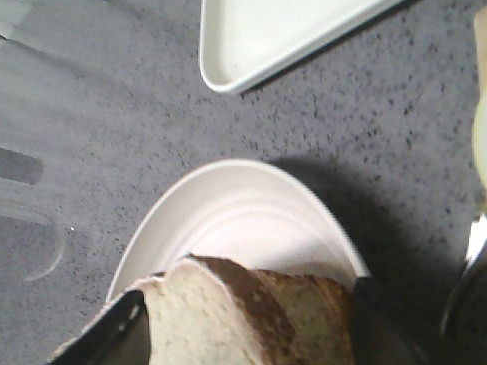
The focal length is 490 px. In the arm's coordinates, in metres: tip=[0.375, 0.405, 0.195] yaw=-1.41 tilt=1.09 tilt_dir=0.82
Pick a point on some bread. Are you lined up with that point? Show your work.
Bread: pixel (252, 360)
Spot straight below the gripper: (418, 340)
Offset right in the image ~ -0.020 m
Offset up in the image ~ -0.007 m
Image right, in the arm's axes = (cos(yaw), sin(yaw)) = (cos(-1.41), sin(-1.41)) = (0.160, -0.987)
Image up, in the arm's axes = (-sin(yaw), cos(yaw)) = (0.987, 0.160)
Move = offset right * image right + offset up * image up = -0.020 * (0.160, -0.987) + (-0.007) * (0.987, 0.160) = (-0.010, 0.019) m
Goal = tip + move = (0.375, 0.405) + (-0.010, 0.019) = (0.365, 0.424) m
Length of the move = sqrt((-0.010)**2 + 0.019**2) = 0.021 m
Lined up (within 0.02 m)? 0.021 >= 0.02, so no
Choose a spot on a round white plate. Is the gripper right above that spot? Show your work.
Round white plate: pixel (245, 212)
Spot straight below the gripper: (418, 340)
Offset right in the image ~ -0.067 m
Offset up in the image ~ 0.061 m
Image right, in the arm's axes = (cos(yaw), sin(yaw)) = (cos(-1.41), sin(-1.41)) = (0.160, -0.987)
Image up, in the arm's axes = (-sin(yaw), cos(yaw)) = (0.987, 0.160)
Move = offset right * image right + offset up * image up = -0.067 * (0.160, -0.987) + 0.061 * (0.987, 0.160) = (0.049, 0.076) m
Goal = tip + move = (0.375, 0.405) + (0.049, 0.076) = (0.424, 0.481) m
Length of the move = sqrt(0.049**2 + 0.076**2) = 0.090 m
Lined up (within 0.02 m)? 0.090 >= 0.02, so no
